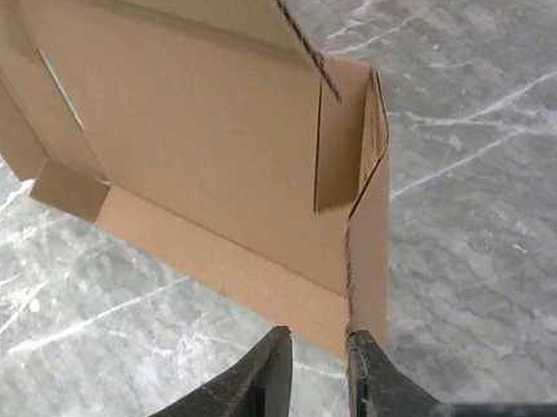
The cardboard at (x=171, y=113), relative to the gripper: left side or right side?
Left.

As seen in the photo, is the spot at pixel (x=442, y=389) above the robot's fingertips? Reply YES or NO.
NO.

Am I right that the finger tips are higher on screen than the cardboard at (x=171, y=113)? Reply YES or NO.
NO.

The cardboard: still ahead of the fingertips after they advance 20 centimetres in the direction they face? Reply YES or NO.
NO.

